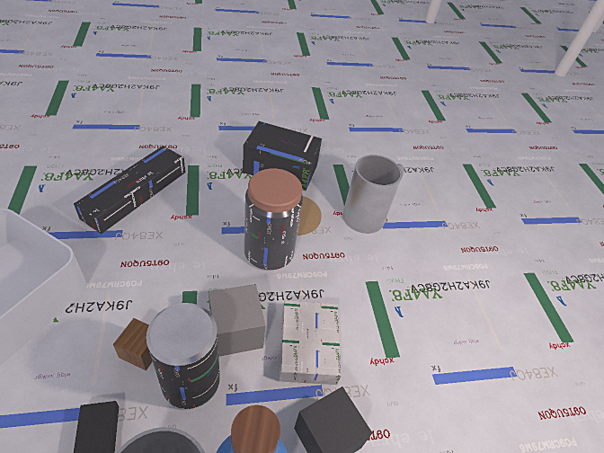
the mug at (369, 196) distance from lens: 25 inches
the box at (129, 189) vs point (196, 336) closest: point (196, 336)
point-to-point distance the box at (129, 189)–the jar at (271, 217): 10 inches
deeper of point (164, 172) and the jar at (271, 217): point (164, 172)
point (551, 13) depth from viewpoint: 56 inches
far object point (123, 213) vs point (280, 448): point (123, 213)
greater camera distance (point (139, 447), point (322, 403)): point (322, 403)
